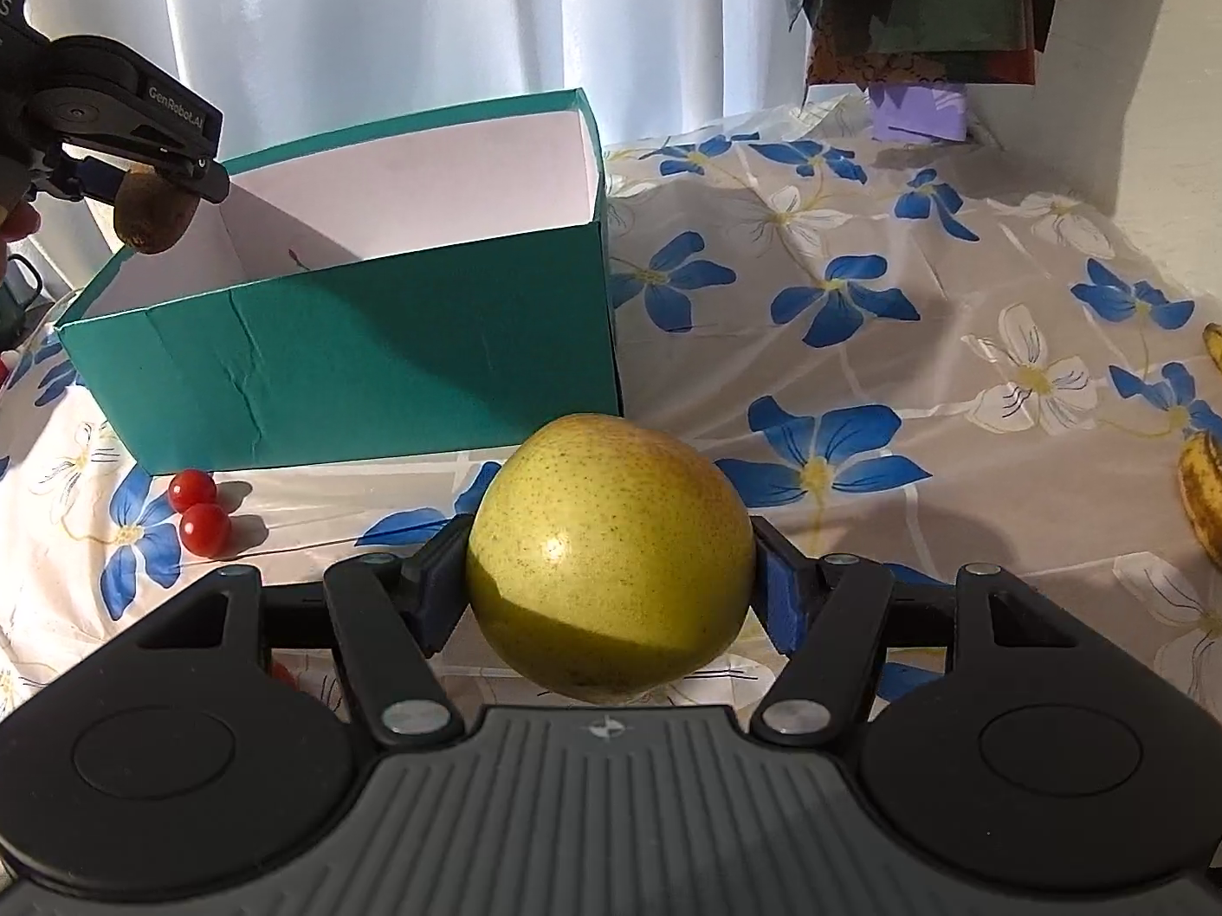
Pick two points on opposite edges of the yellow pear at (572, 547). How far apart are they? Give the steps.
Actual size ≈ 5.1 cm
Edges: (478, 510), (745, 617)
Size in pixels = sqrt((745 - 478)^2 + (617 - 510)^2) = 288 px
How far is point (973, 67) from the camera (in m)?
0.333
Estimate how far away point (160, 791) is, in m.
0.037
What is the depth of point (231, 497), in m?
0.292
